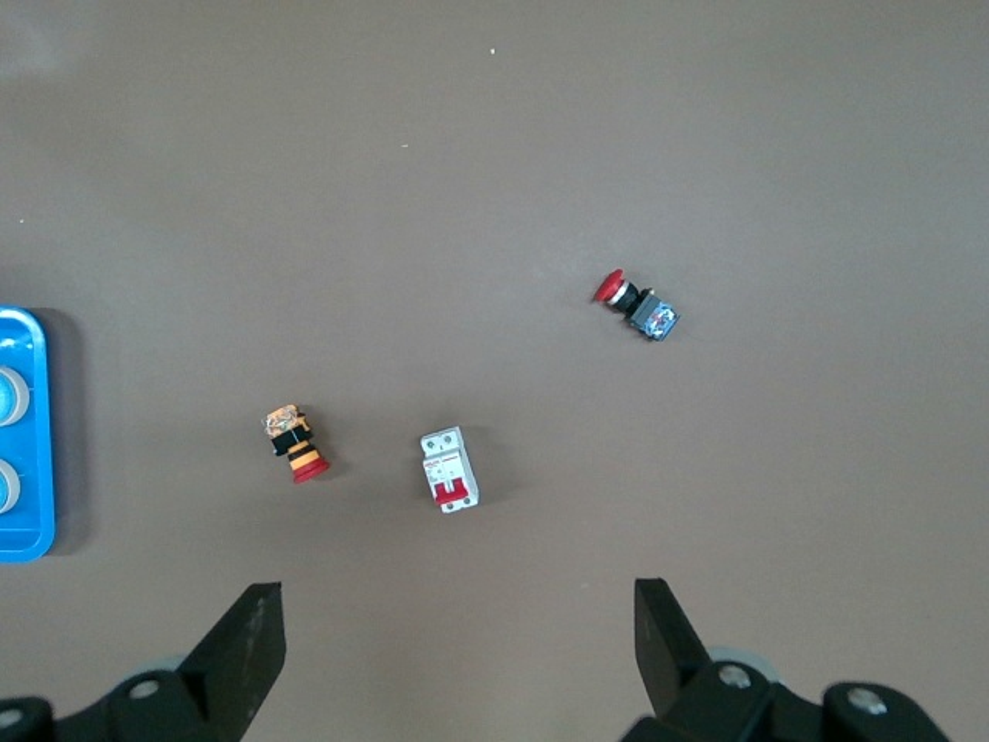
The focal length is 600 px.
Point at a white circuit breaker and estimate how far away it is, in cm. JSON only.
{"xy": [448, 464], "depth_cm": 56.4}
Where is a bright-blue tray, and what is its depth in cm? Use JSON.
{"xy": [25, 439], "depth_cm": 62.7}
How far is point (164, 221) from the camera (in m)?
0.612
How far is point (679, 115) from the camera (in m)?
0.596
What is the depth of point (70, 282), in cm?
61.8
